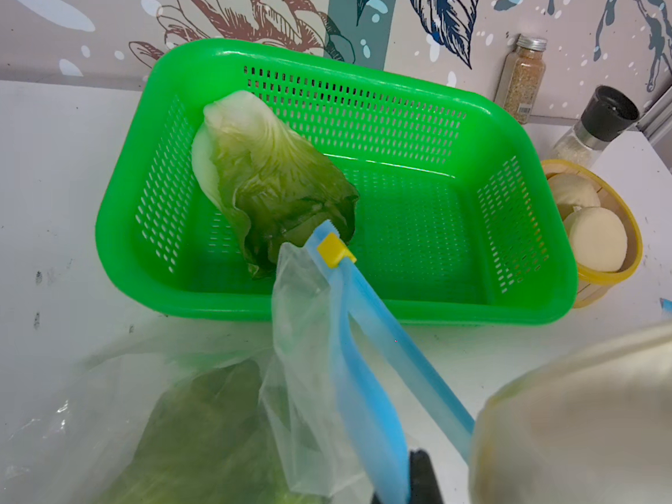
(1) Which one is more distant from the lens: the green basket near (414, 241) or the spot at (392, 485)?
Solution: The farther one is the green basket near (414, 241).
(2) Which one is more distant from the lens: the spot at (34, 124) or the spot at (146, 218)?
Solution: The farther one is the spot at (34, 124).
(3) Which one is more distant from the lens: the spot at (121, 354) or the spot at (56, 127)?
Solution: The farther one is the spot at (56, 127).
(4) Which one is more distant from the lens: the spot at (94, 345) or the spot at (318, 12)?
Solution: The farther one is the spot at (318, 12).
